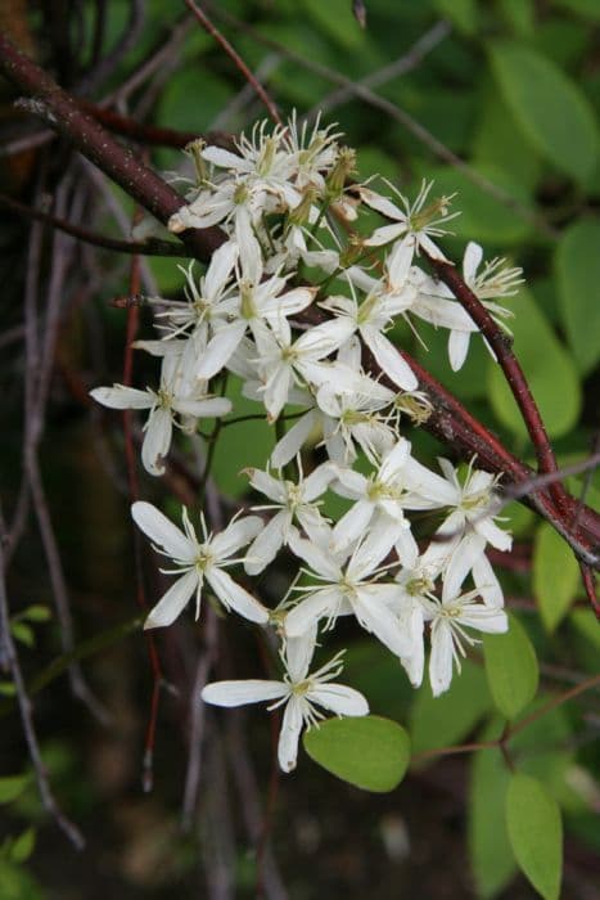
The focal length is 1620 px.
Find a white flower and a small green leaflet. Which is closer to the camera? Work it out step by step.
White flower: at (293, 696), depth ≈ 25.2 cm
Small green leaflet: at (554, 575), depth ≈ 30.8 cm
Depths: 25.2 < 30.8
Closer to the camera: white flower
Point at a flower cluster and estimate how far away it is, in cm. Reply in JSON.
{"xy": [343, 406], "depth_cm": 24.0}
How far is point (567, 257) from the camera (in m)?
0.40
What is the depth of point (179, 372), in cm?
24.4
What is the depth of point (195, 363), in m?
0.24
